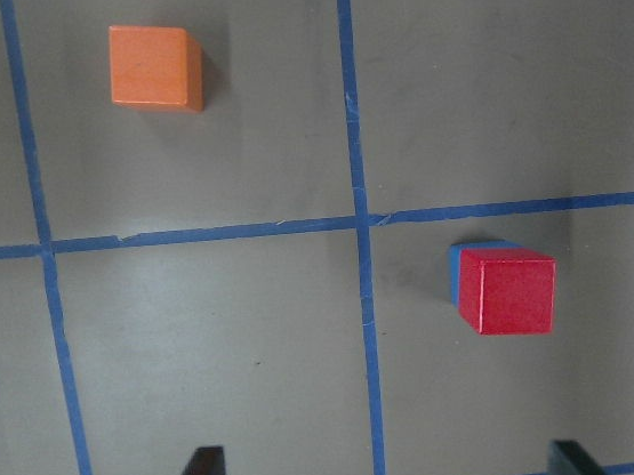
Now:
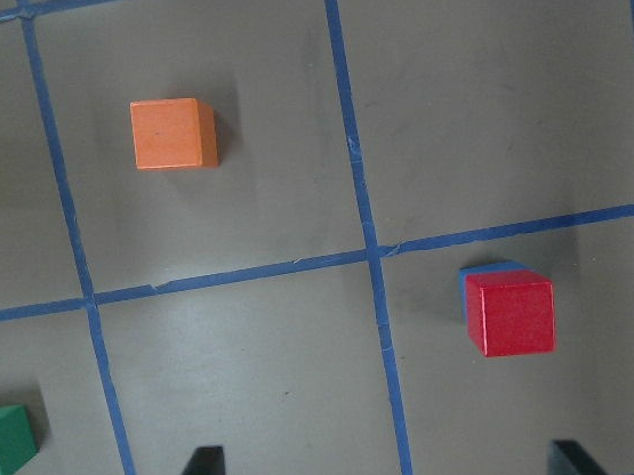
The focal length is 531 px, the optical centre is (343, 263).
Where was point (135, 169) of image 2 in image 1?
[109, 104]
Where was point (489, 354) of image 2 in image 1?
[484, 331]
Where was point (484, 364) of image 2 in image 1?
[468, 346]
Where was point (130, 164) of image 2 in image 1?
[104, 99]
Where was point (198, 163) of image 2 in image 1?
[182, 102]
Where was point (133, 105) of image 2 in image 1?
[112, 30]
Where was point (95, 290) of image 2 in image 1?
[53, 237]
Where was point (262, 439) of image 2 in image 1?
[227, 410]
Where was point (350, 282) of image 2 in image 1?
[335, 250]
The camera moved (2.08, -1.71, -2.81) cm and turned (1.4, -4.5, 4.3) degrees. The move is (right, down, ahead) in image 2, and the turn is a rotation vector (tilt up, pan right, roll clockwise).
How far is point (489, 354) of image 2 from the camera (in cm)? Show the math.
Match in image 1: (484, 331)
Lens distortion: small
Without the rotation = (484, 331) rotated by (-1.4, 4.5, -4.3) degrees = (536, 333)
Disparity in x = 536 - 489 = 47 px
Pixels from centre = 536 - 343 = 193 px
Depth = (focal length * move right - pixels from centre * move ahead) / disparity = (531 * 2.08 - 193 * (-2.81)) / 47 = (1104.48 - (-542.33)) / 47 = 1646.81 / 47 = 35.0 cm
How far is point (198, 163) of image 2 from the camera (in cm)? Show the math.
Match in image 1: (182, 102)
Lens distortion: small
Without the rotation = (182, 102) rotated by (-1.4, 4.5, -4.3) degrees = (217, 130)
Disparity in y = 130 - 163 = -33 px
Pixels from centre = 130 - 263 = -133 px
Depth = (focal length * move down - pixels from centre * move ahead) / disparity = (531 * (-1.71) - (-133) * (-2.81)) / (-33) = (-908.01 - 373.73) / (-33) = -1281.74 / (-33) = 38.8 cm
